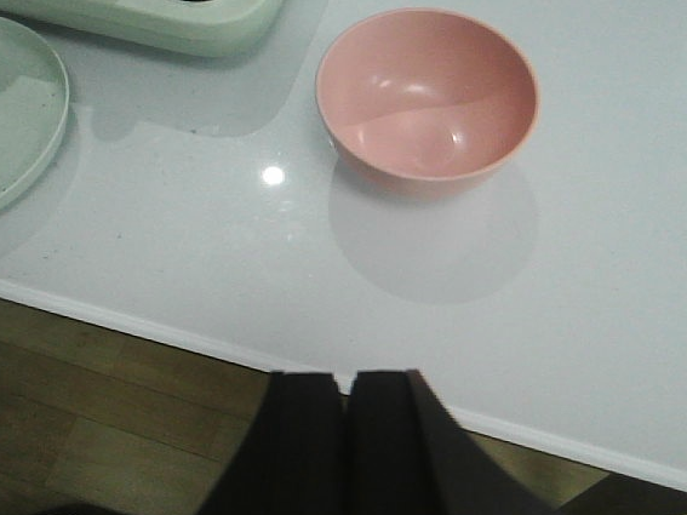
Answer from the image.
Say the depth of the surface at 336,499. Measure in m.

0.076 m

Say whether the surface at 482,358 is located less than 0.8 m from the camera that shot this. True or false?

true

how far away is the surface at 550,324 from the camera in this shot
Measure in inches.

14.1 in

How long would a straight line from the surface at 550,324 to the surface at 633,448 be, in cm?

7.8 cm

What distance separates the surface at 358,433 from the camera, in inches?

3.6 in

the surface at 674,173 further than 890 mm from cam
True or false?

false

